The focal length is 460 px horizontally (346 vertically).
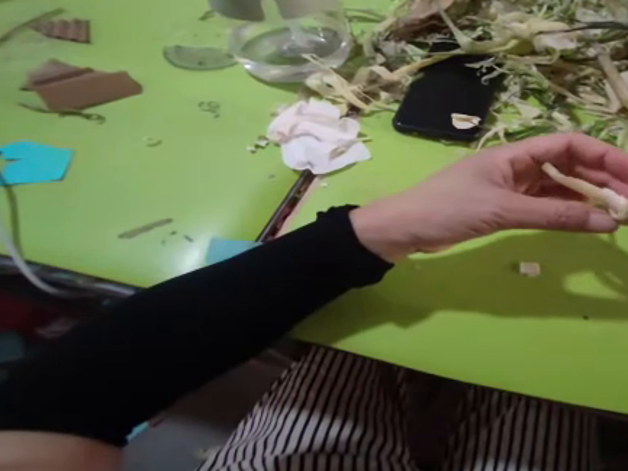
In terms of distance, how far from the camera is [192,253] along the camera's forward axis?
350 mm

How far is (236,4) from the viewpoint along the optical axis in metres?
0.334

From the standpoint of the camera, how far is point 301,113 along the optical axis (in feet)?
1.230

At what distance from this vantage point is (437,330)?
29.7 cm

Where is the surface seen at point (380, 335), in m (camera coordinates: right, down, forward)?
(0.043, 0.079, 0.302)

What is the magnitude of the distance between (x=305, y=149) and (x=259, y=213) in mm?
74

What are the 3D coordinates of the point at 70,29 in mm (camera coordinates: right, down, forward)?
(-253, -290, 511)

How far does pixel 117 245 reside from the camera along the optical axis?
36.3 cm

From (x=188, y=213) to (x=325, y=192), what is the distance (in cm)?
9.9

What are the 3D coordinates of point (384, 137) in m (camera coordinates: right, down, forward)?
(0.058, -0.110, 0.376)

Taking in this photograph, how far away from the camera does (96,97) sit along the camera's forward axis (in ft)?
1.446

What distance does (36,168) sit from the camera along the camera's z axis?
1.355 feet

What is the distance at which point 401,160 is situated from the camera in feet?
1.173

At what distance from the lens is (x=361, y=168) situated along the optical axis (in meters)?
0.361
